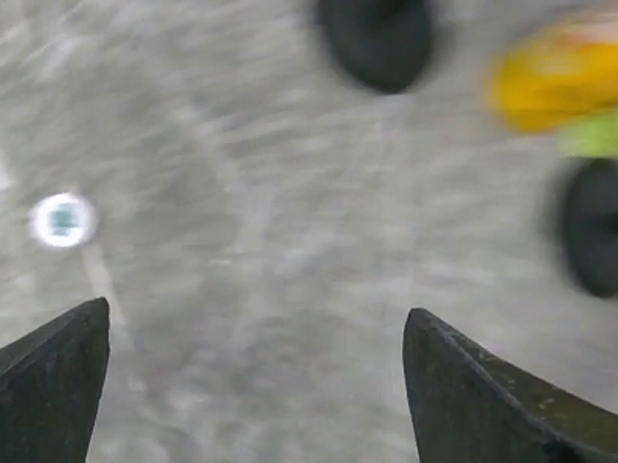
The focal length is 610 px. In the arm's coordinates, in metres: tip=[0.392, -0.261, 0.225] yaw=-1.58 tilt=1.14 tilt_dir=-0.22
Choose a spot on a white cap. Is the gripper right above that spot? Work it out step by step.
White cap: pixel (62, 219)
Going straight down, the gripper lands at: (119, 348)
Offset right in the image ≈ -0.036 m
Offset up in the image ≈ 0.068 m
Image right, in the arm's axes = (cos(yaw), sin(yaw)) = (cos(-1.58), sin(-1.58)) = (-0.009, -1.000)
Image up, in the arm's axes = (-sin(yaw), cos(yaw)) = (1.000, -0.009)
Move = offset right * image right + offset up * image up = -0.036 * (-0.009, -1.000) + 0.068 * (1.000, -0.009) = (0.068, 0.035) m
New position = tip + move = (0.392, -0.261) + (0.068, 0.035) = (0.460, -0.226) m
Length of the move = sqrt(0.068^2 + 0.035^2) = 0.076 m
Lined up (within 0.02 m)? 0.076 >= 0.02, so no
